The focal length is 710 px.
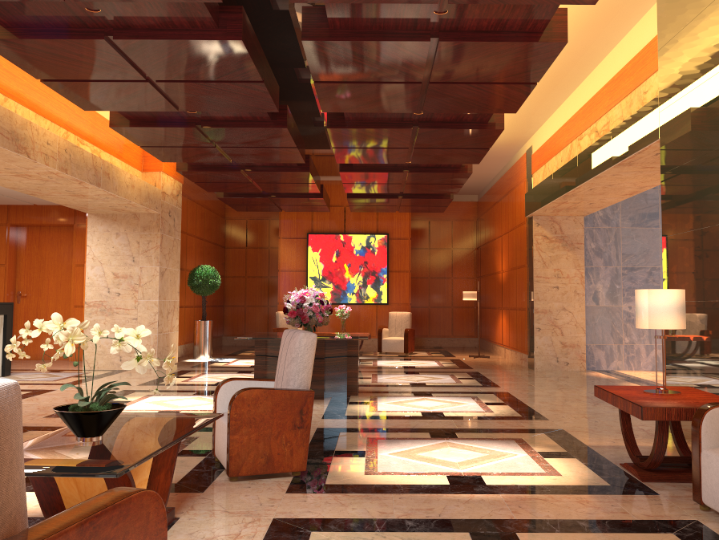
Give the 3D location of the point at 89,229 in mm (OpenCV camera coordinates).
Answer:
(-4800, -730, 12755)

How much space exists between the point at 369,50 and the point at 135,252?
8.06 metres

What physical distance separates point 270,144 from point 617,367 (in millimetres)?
7348

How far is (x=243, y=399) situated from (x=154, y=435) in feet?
3.53

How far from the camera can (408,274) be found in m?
17.3

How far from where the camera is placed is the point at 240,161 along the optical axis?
10.7 meters

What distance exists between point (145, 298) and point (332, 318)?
5.60 meters

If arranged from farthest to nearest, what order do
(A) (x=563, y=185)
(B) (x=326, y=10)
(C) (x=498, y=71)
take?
1. (A) (x=563, y=185)
2. (C) (x=498, y=71)
3. (B) (x=326, y=10)

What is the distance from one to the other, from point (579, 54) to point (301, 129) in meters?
5.29

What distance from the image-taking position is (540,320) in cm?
1248

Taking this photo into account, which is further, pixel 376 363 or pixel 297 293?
pixel 376 363

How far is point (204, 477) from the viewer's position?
4.78 m

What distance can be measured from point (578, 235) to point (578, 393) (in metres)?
4.10

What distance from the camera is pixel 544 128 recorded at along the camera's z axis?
11.7 metres

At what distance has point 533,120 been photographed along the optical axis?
11587 mm

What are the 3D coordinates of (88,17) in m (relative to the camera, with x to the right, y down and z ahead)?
(-2.12, -1.97, 5.57)

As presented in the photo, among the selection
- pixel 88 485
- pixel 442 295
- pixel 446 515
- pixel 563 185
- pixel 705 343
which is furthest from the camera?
pixel 442 295

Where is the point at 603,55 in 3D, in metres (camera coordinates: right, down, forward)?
(2.96, -2.60, 8.50)

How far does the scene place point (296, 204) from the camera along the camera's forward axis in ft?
50.2

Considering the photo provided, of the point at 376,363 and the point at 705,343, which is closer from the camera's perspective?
the point at 705,343

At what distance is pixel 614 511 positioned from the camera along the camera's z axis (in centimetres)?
399

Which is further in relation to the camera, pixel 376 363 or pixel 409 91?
pixel 376 363

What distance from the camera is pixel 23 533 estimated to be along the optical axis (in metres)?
1.83
